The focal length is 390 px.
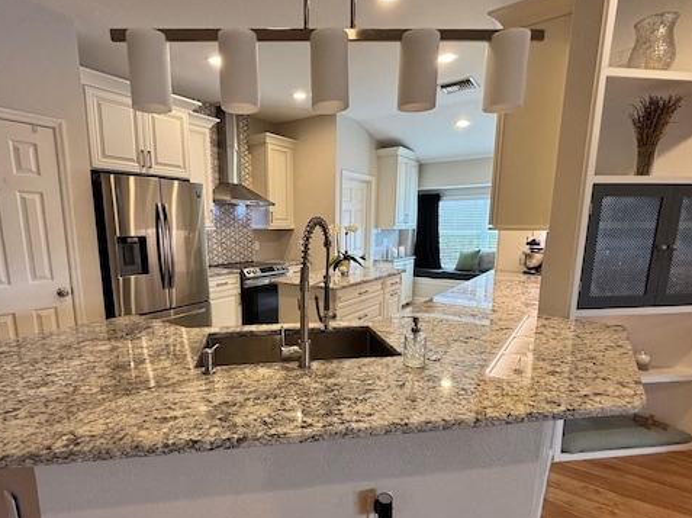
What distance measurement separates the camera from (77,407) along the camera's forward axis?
0.90 metres

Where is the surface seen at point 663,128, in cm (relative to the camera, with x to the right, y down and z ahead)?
(155, -63, 218)

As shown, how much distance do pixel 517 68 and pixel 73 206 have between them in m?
2.54

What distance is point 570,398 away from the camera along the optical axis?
3.47 feet

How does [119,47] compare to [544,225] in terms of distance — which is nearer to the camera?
[544,225]

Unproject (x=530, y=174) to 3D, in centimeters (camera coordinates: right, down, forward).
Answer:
(98, -44, 229)

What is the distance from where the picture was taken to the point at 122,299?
2.59m

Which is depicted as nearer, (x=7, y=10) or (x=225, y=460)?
(x=225, y=460)

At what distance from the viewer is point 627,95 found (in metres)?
2.34

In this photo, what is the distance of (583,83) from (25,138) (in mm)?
2943

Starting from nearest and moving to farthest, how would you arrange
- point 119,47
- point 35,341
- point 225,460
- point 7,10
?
point 225,460 → point 35,341 → point 7,10 → point 119,47

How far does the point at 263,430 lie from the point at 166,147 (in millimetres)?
2910

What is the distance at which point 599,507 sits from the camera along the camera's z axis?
1821 mm

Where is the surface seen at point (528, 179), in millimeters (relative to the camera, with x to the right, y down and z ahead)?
(975, -416, 2293)

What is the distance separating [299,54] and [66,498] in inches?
118

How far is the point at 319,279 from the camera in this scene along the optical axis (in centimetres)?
396

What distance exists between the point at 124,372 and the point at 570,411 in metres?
1.25

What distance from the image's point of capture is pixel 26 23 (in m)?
2.20

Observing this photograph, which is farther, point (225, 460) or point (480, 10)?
point (480, 10)

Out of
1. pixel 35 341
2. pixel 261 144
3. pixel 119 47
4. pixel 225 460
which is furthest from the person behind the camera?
pixel 261 144

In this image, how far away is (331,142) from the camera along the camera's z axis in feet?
15.3

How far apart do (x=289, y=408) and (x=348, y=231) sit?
12.2ft

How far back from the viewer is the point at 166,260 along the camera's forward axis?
2815 millimetres
